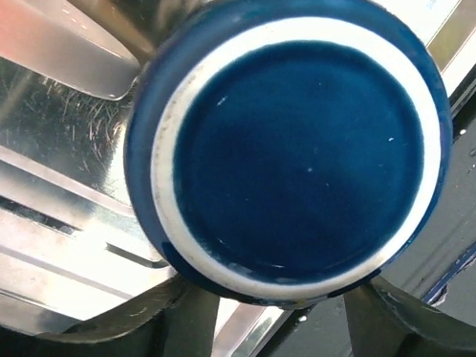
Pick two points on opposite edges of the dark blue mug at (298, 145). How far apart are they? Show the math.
Real size ≈ 7.6 cm
Opposite edges: (129, 123), (445, 165)
Size in the image = sqrt((445 - 129)^2 + (165 - 123)^2) = 319 px
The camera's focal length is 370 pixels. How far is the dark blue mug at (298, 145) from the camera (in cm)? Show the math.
Distance from the camera = focal length * real size / size in the image = 370 * 7.6 / 319 = 8.8 cm
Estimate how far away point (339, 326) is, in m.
0.224
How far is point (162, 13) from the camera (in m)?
0.140
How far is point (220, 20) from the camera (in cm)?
7.1
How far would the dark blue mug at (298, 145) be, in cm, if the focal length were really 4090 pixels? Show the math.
Distance from the camera = focal length * real size / size in the image = 4090 * 7.6 / 319 = 97.4 cm
